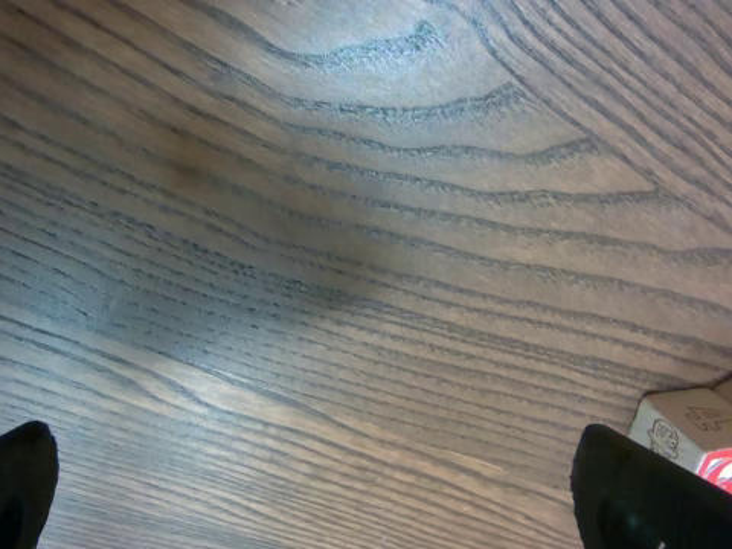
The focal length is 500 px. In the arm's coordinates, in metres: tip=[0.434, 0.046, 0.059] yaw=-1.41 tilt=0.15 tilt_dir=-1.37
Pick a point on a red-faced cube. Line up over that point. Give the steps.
Red-faced cube: at (690, 426)
Going straight down, the gripper lands at: (272, 291)
Error right in the picture ≈ 0.153 m
Error up in the picture ≈ -0.056 m
Picture right, in the arm's axes = (cos(yaw), sin(yaw)) = (cos(-1.41), sin(-1.41)) = (0.160, -0.987)
Picture up, in the arm's axes = (-sin(yaw), cos(yaw)) = (0.987, 0.160)
Move = error right × picture right + error up × picture up = 0.153 × (0.160, -0.987) + (-0.056) × (0.987, 0.160) = (-0.031, -0.160) m
New position = tip + move = (0.434, 0.046) + (-0.031, -0.160) = (0.403, -0.114) m
Distance to move = √((-0.031)² + (-0.160)²) = 0.163 m
Already lined up (within 0.02 m)? 0.163 ≥ 0.02, so no
